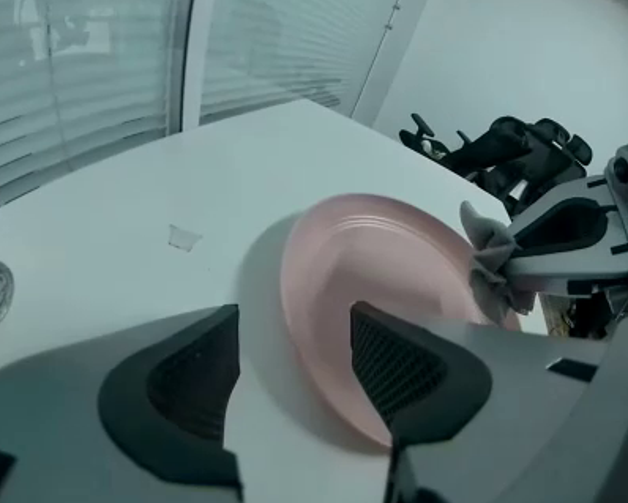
How far away from the viewer does pixel (475, 172) sit, in m? Round it. Return JSON. Answer: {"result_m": 1.32}
Roughly how far is pixel (469, 166) from pixel (224, 245) in the actual scene, in m? Round it. Return JSON. Answer: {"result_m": 1.57}
please estimate depth for pixel (78, 216)
In m, please. Round it. Return JSON. Answer: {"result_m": 0.15}
For the log: distance between pixel (513, 177) and pixel (475, 172), in m? Round it. Return JSON. Answer: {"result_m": 0.44}
distance camera pixel (513, 177)
In m, please. Round it. Return JSON. Answer: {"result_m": 1.42}
I'm checking: pixel (224, 245) further than 0.1 metres from the camera? Return JSON. Answer: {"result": true}
Depth estimate for pixel (292, 71), please. In m, please. Round it. Return JSON. Answer: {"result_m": 0.45}
